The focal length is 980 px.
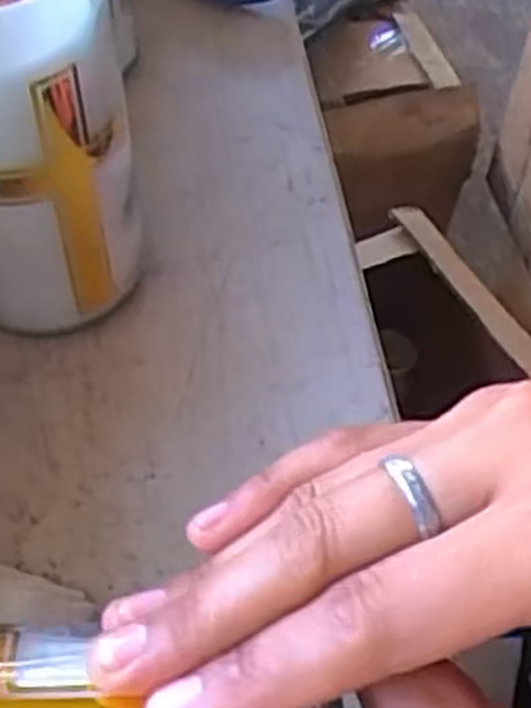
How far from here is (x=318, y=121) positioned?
0.40 m

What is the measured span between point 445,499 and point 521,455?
16mm

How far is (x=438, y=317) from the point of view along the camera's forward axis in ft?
3.37

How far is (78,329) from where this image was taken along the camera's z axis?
33.3 centimetres

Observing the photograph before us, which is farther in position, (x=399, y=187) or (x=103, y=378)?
(x=399, y=187)

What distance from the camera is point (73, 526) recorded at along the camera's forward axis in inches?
11.61

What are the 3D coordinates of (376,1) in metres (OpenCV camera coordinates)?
(0.134, -0.427, 1.176)

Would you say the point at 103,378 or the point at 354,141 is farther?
the point at 354,141

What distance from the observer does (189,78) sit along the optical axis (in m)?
0.42

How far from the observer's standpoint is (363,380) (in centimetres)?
32.7

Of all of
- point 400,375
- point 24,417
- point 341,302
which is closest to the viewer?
point 24,417

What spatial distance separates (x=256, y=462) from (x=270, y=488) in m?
0.10

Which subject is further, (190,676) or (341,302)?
(341,302)

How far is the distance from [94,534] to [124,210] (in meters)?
0.10

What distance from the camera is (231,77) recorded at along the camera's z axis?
0.42 metres

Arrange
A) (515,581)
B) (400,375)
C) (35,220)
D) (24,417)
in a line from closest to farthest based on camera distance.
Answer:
(515,581) → (35,220) → (24,417) → (400,375)

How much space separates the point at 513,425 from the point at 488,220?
1.23 metres

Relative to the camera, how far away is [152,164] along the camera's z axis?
382mm

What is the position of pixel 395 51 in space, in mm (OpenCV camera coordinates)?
(150, -351, 1129)

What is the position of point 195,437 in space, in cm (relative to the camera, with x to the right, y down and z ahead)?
(-2.3, 2.7, 31.6)

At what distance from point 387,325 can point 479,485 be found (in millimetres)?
853

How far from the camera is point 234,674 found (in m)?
0.19

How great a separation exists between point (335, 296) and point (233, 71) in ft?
0.44
